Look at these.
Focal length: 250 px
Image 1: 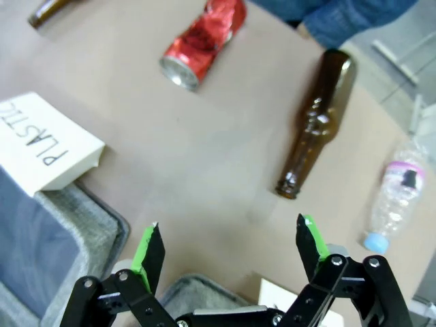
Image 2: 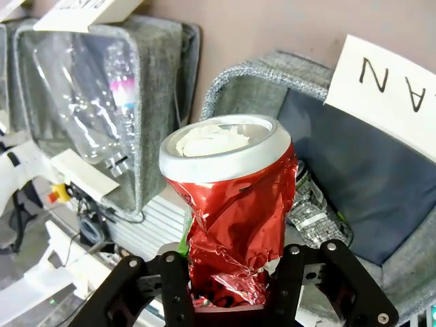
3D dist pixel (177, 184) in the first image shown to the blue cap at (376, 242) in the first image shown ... 9.9 in.
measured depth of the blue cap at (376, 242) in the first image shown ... 9.8 in.
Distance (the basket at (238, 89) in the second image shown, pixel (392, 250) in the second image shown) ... 9.5 in.
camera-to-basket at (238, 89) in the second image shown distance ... 7.9 in.
